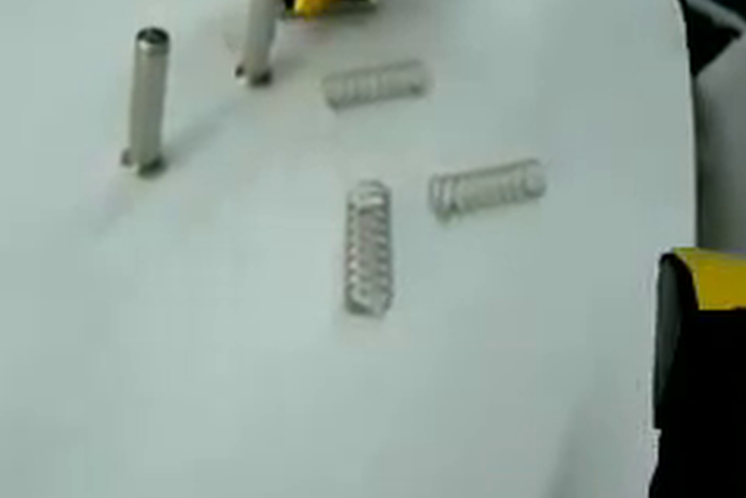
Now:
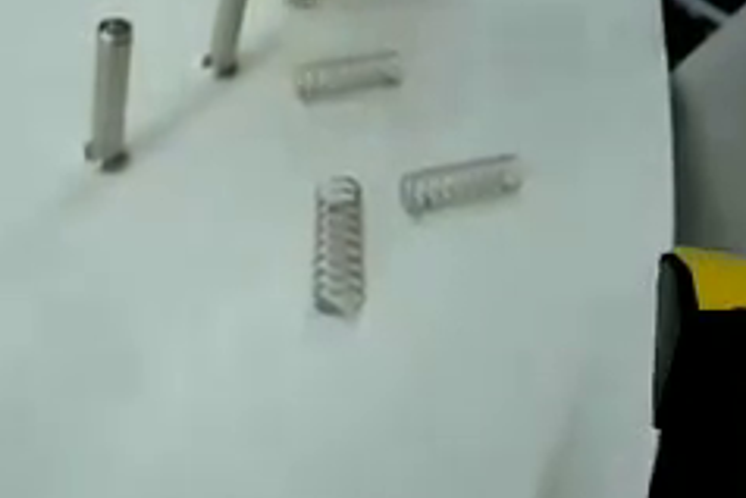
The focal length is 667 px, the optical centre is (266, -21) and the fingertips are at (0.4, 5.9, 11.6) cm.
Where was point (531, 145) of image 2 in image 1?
[553, 150]
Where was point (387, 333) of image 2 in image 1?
[412, 334]
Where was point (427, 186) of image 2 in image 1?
[454, 190]
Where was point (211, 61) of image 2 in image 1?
[244, 70]
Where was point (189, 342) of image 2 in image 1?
[221, 342]
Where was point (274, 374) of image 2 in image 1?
[299, 375]
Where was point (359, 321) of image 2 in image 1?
[386, 322]
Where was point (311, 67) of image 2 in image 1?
[341, 76]
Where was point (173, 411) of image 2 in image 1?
[203, 409]
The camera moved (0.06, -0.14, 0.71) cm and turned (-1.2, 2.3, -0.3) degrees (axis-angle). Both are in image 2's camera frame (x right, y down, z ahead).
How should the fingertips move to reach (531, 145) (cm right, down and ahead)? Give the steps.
Same point in image 1: (553, 150)
Lens distortion: too large to triangulate
Depth ≈ 28.8 cm
Right of the camera ≈ 12.4 cm
Down from the camera ≈ 7.8 cm
From the fingertips = (right, down, depth) - fingertips = (12.4, 7.8, 28.8) - (0.4, 5.9, 11.6) = (12.0, 1.9, 17.2) cm
Would the fingertips close on that exact spot? no
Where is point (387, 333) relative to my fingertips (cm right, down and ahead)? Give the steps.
Same point in image 1: (412, 334)
Lens distortion: too large to triangulate
Depth ≈ 18.8 cm
Right of the camera ≈ 3.8 cm
Down from the camera ≈ 11.3 cm
From the fingertips = (right, down, depth) - fingertips = (3.8, 11.3, 18.8) - (0.4, 5.9, 11.6) = (3.4, 5.4, 7.2) cm
Would the fingertips close on that exact spot? no
